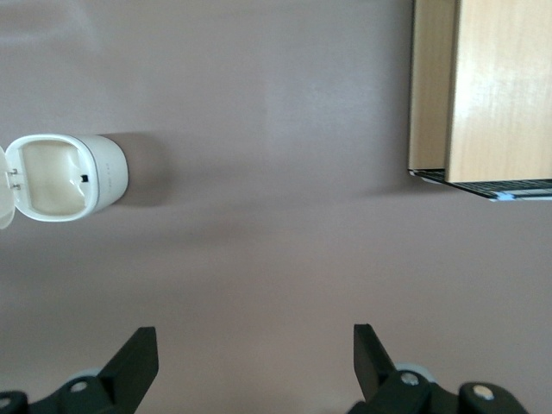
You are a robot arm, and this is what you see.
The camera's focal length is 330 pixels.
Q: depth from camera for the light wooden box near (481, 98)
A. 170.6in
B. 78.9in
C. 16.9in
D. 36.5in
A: C
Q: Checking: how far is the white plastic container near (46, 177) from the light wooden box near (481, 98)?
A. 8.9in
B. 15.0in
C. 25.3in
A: C
